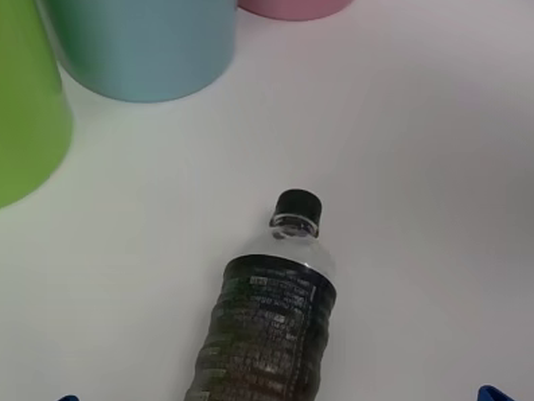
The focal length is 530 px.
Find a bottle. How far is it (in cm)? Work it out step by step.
Location: (258, 369)
Edges: (209, 326), (322, 360)
Span in the image = sqrt((322 - 209)**2 + (360 - 326)**2) = 118 px
True span ~ 6.4 cm
Depth = focal length * true span / span in the image = 530 * 6.4 / 118 = 28.7 cm
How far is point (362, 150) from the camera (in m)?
0.420
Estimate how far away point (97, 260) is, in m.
0.355
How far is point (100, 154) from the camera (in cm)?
40.5
